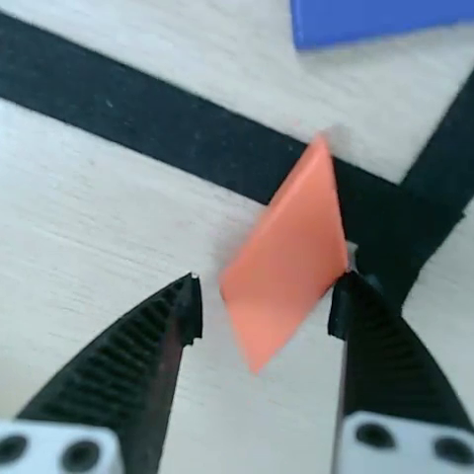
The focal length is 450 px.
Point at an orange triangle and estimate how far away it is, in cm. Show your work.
Pixel: (290, 259)
Edges: (253, 230), (331, 285)
Size in pixels = √((331 - 253)² + (285 - 230)²) = 95 px
Actual size ≈ 2.6 cm
Depth = focal length × actual size / size in pixels = 450 × 2.6 / 95 = 12.3 cm
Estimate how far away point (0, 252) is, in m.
0.127
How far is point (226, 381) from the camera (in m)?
0.149
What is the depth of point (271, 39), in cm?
9.5
